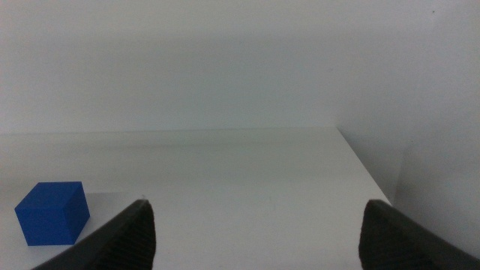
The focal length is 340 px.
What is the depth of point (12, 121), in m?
0.65
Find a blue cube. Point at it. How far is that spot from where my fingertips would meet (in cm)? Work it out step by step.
Where the fingertips would meet: at (255, 228), depth: about 11.9 cm
Blue cube: at (52, 212), depth: about 35.2 cm
Ahead = object depth - fingertip depth = 35.2 - 11.9 = 23.3 cm
Right of the fingertips: about -19.6 cm
Down from the fingertips: about 4.6 cm
Total distance = sqrt(ahead^2 + right^2 + down^2) = sqrt(23.3^2 + (-19.6)^2 + 4.6^2) = 30.8 cm
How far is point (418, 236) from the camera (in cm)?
8.9
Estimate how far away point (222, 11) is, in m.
0.58
